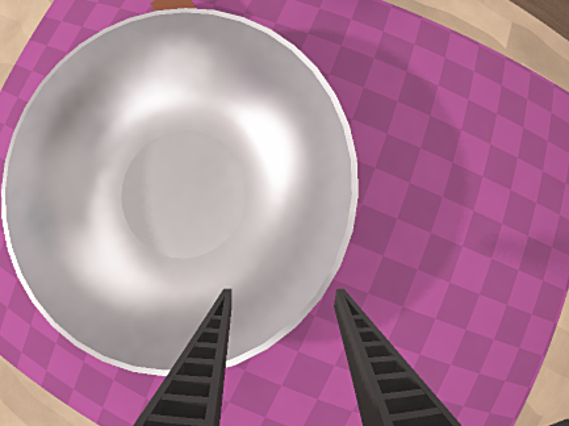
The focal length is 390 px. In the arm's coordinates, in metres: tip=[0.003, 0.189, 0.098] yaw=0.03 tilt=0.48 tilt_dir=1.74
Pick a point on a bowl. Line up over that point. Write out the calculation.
Bowl: at (179, 187)
Where the gripper would land: (283, 283)
Gap right in the picture ≈ -0.063 m
Gap up in the picture ≈ 0.054 m
Picture right, in the arm's axes = (cos(yaw), sin(yaw)) = (cos(0.03), sin(0.03)) = (1.000, 0.030)
Picture up, in the arm's axes = (-sin(yaw), cos(yaw)) = (-0.030, 1.000)
Move = gap right × picture right + gap up × picture up = -0.063 × (1.000, 0.030) + 0.054 × (-0.030, 1.000) = (-0.065, 0.052) m
New position = tip + move = (0.003, 0.189) + (-0.065, 0.052) = (-0.062, 0.241) m
Length of the move = √((-0.065)² + 0.052²) = 0.083 m
Lined up already (within 0.02 m)? 0.083 ≥ 0.02, so no
